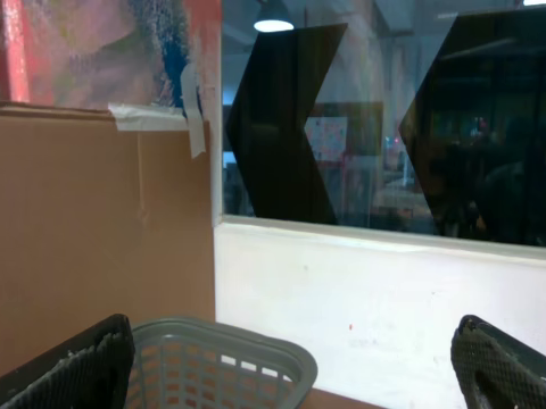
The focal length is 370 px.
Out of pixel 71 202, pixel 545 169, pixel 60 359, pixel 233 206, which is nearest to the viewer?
pixel 60 359

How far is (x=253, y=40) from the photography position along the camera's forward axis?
84.5 centimetres

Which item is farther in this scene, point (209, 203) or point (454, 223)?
point (209, 203)

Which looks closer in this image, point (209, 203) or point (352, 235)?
point (352, 235)

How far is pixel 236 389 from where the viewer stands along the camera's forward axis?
1.785ft

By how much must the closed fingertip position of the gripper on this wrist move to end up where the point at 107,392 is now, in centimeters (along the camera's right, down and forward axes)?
(-4.3, 1.1, -0.7)

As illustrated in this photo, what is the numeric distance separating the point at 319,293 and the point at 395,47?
535 mm

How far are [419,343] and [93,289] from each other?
614 millimetres

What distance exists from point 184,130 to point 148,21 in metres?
0.21

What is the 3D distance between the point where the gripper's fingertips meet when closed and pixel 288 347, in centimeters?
44.2

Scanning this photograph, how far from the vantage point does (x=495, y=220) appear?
0.68 m

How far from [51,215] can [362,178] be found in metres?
0.56

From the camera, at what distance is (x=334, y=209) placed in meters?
0.81

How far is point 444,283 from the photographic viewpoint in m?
0.70

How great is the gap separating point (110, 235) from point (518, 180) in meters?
0.73

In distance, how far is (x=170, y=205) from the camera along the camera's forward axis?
751mm

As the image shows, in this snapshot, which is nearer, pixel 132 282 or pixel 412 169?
pixel 132 282

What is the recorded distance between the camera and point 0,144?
0.47 meters

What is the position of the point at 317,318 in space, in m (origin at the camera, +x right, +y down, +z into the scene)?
(0.101, 0.255, 0.819)

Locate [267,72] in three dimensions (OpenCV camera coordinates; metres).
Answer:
(-0.011, -0.301, 0.840)

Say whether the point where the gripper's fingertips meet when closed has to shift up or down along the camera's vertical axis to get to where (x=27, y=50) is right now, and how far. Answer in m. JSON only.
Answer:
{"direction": "up", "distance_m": 0.238}

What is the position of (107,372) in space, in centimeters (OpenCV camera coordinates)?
(-3.9, 4.0, 8.9)

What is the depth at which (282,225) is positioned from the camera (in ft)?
2.81

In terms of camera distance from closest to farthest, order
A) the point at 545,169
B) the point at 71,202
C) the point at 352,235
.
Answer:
the point at 71,202
the point at 545,169
the point at 352,235

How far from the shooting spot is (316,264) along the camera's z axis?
0.81 meters

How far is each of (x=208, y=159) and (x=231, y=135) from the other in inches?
3.56

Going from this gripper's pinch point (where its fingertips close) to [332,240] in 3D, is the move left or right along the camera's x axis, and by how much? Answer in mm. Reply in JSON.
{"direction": "right", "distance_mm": 125}
